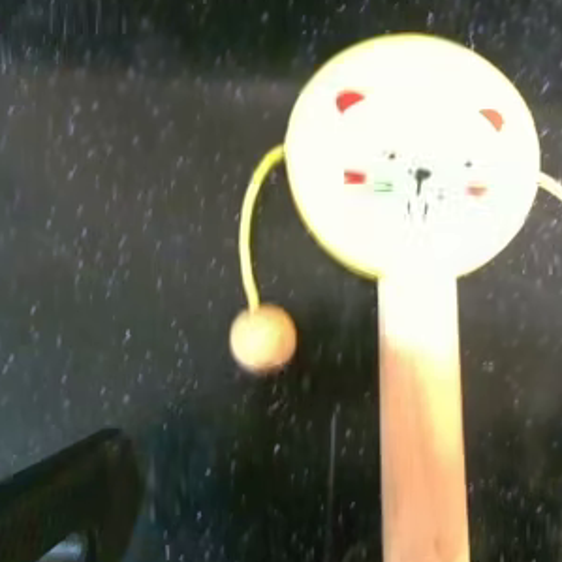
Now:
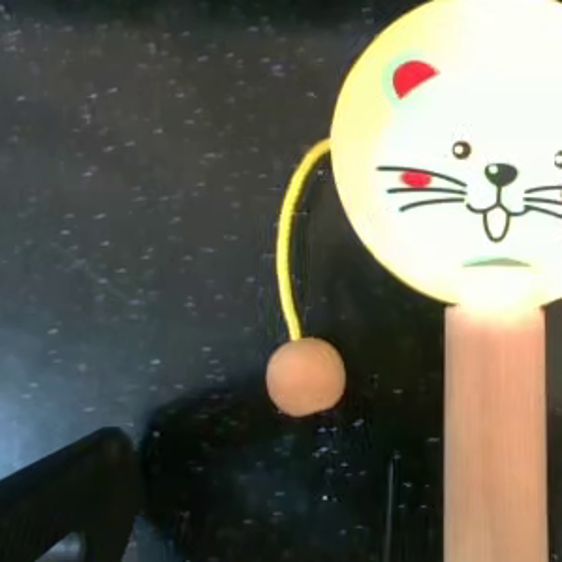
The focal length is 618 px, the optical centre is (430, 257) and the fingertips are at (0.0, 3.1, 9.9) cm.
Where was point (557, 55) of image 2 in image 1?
[462, 88]
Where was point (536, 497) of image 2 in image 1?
[457, 428]
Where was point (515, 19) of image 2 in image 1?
[428, 58]
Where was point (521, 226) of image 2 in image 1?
[436, 214]
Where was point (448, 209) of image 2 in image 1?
[379, 200]
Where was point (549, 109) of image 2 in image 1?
[457, 127]
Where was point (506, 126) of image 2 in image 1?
[424, 138]
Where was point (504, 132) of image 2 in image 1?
[423, 142]
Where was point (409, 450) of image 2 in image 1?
[348, 403]
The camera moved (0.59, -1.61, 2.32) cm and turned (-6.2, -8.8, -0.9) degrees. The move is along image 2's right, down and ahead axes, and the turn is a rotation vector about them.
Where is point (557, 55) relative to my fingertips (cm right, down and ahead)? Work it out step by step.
Match in image 1: (462, 88)
Lens distortion: small
Corrected for the turn = (462, 88) rotated by (6.2, 8.8, 0.9) degrees = (565, 10)
Shift in y = 10 - 55 = -45 px
Pixels from centre = 10 - 257 = -247 px
Depth = (focal length * move down - pixels from centre * move ahead) / shift = (618 * (-1.61) - (-247) * 2.32) / (-45) = (-994.98 - (-573.04)) / (-45) = -421.94 / (-45) = 9.4 cm
Right of the camera = (x - centre x) * depth / focal length = (557 - 430) * 9.4 / 618 = 1.9 cm
Down from the camera = (y - centre y) * depth / focal length = (55 - 257) * 9.4 / 618 = -3.1 cm
From the fingertips = (right, down, depth) - fingertips = (1.9, -3.1, 9.4) - (0.0, 3.1, 9.9) = (1.9, -6.2, -0.5) cm
Is that point where the fingertips would close? no
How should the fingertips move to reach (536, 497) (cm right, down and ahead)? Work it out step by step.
Match in image 1: (457, 428)
Lens distortion: small
Corrected for the turn = (457, 428) rotated by (6.2, 8.8, 0.9) degrees = (550, 361)
Shift in y = 361 - 497 = -136 px
Pixels from centre = 361 - 257 = 104 px
Depth = (focal length * move down - pixels from centre * move ahead) / shift = (618 * (-1.61) - 104 * 2.32) / (-136) = (-994.98 - 241.28) / (-136) = -1236.26 / (-136) = 9.1 cm
Right of the camera = (x - centre x) * depth / focal length = (536 - 430) * 9.1 / 618 = 1.6 cm
Down from the camera = (y - centre y) * depth / focal length = (497 - 257) * 9.1 / 618 = 3.5 cm
From the fingertips = (right, down, depth) - fingertips = (1.6, 3.5, 9.1) - (0.0, 3.1, 9.9) = (1.6, 0.4, -0.8) cm
Is that point where the fingertips would close? yes
